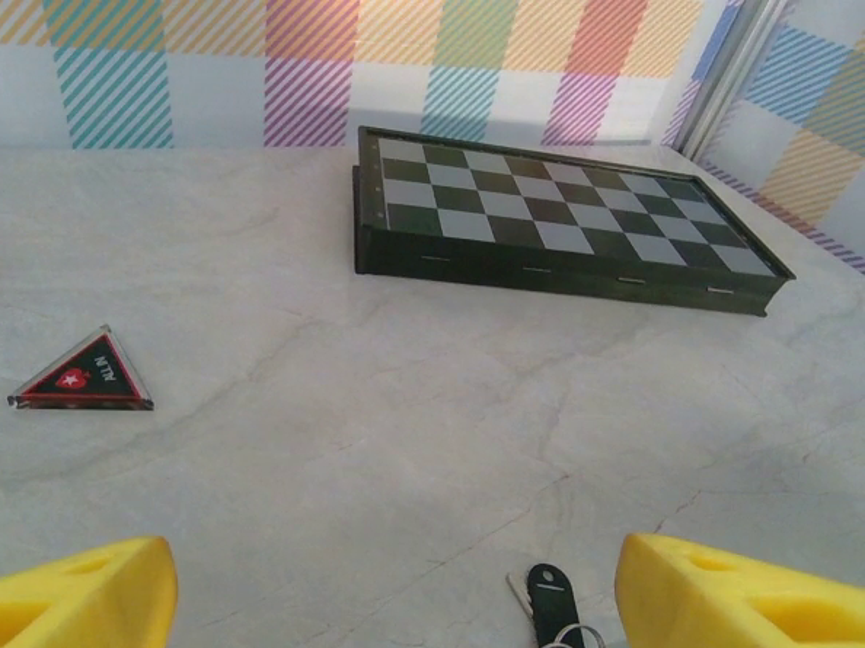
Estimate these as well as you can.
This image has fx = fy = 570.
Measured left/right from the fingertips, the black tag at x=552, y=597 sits 7.5 cm right.
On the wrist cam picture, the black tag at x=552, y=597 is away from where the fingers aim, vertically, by 14.8 cm down.
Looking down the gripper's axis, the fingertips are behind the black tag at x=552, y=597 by 12.0 cm.
